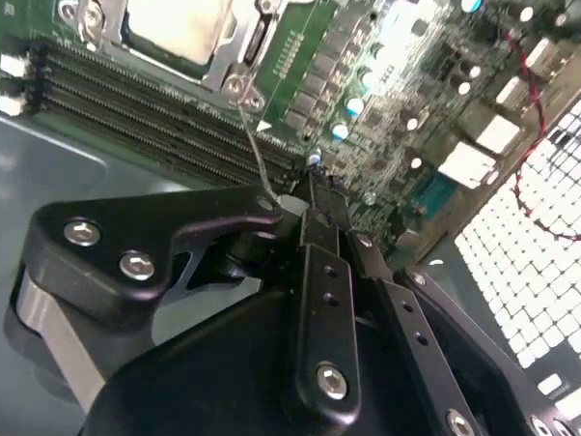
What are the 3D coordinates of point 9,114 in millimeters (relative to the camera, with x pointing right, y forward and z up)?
(-147, 198, 54)

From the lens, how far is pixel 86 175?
0.200 meters

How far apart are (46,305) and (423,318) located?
3.12 inches

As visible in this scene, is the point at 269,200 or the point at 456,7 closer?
the point at 269,200

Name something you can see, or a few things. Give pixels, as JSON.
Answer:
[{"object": "thin wire locking lever", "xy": [255, 147]}]

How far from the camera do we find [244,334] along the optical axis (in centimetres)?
7.3

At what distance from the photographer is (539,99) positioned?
6.68 inches

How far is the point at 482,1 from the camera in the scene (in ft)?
0.536

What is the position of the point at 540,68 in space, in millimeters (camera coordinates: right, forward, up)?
(111, 166, 66)

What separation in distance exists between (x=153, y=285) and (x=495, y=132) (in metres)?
0.163

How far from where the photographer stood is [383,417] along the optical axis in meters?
0.068

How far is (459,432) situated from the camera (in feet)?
0.207

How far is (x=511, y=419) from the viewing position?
8.0cm

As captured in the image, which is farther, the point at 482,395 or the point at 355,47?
the point at 355,47

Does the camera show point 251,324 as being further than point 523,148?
No

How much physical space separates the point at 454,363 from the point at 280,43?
15.1 centimetres

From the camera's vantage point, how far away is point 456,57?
174 millimetres

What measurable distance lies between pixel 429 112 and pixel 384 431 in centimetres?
16.7
